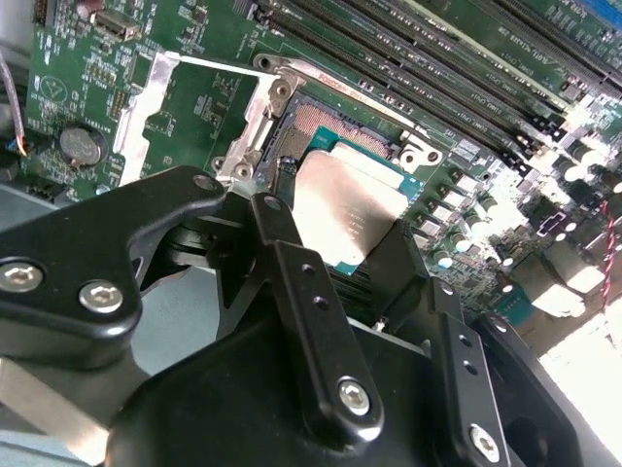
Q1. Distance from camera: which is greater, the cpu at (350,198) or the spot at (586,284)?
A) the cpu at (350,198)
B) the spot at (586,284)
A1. B

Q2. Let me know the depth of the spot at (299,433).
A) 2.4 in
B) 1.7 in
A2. A

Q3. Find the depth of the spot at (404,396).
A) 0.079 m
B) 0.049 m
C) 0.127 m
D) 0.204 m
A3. A

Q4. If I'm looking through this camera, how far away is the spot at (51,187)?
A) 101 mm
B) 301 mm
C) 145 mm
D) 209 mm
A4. D

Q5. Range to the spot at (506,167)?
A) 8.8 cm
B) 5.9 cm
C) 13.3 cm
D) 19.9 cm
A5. D

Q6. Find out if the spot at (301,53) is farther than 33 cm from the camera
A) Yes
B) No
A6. B

